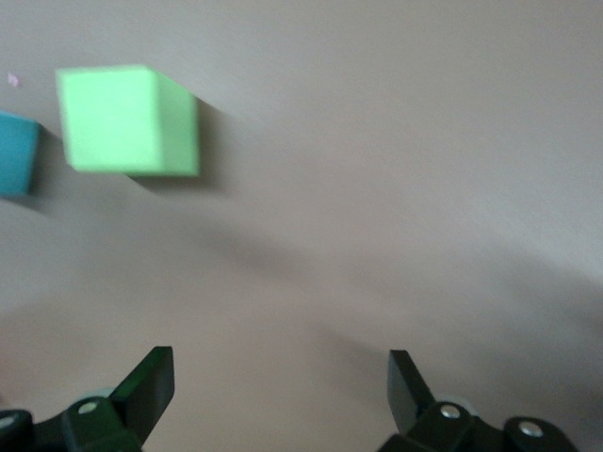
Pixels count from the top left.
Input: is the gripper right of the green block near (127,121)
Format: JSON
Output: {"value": true}
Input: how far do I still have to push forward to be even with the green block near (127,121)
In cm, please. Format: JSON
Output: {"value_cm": 6.3}
